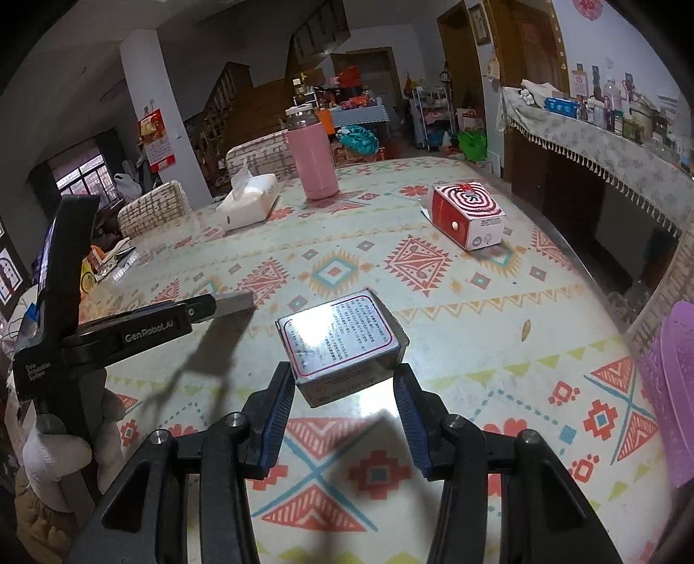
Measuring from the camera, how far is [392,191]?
0.44 meters

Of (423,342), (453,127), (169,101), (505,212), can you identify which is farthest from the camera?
(453,127)

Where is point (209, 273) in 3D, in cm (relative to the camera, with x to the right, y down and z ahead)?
(-20.1, -3.9, 36.7)

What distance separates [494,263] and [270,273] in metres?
0.26

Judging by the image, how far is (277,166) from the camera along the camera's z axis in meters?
0.88

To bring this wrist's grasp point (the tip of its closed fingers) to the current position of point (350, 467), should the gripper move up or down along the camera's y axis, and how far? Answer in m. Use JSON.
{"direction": "down", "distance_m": 0.069}

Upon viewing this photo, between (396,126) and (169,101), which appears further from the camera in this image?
(396,126)

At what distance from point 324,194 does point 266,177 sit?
0.471 feet

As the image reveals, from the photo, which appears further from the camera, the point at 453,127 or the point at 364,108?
the point at 453,127

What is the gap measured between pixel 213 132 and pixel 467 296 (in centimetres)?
425.5

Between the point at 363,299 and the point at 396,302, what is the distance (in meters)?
0.12

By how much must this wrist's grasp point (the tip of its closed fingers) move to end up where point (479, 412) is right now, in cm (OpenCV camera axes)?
(9.0, 3.9, 2.0)

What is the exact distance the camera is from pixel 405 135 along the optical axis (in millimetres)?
3741

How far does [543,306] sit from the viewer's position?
0.20 metres

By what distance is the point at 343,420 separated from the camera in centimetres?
17.0

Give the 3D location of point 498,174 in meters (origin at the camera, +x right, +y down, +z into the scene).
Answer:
(1.677, -1.348, 2.272)

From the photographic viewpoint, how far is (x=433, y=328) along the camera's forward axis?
211 mm

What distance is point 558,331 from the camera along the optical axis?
0.17 metres

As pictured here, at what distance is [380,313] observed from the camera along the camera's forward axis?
12.0 cm

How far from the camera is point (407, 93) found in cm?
332.3

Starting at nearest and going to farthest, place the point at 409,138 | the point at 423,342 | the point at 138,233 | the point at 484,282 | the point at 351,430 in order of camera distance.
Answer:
the point at 351,430 < the point at 423,342 < the point at 484,282 < the point at 138,233 < the point at 409,138

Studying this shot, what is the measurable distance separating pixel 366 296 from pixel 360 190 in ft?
1.32

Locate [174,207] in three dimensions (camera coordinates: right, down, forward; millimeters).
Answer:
(-586, -320, 753)

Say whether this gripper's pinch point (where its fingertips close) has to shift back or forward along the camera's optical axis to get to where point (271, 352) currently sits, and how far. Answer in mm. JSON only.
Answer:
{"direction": "forward", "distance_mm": 100}

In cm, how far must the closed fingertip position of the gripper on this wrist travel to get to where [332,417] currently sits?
6.4

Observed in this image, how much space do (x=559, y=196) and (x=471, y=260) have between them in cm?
137.3

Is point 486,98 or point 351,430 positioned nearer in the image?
point 351,430
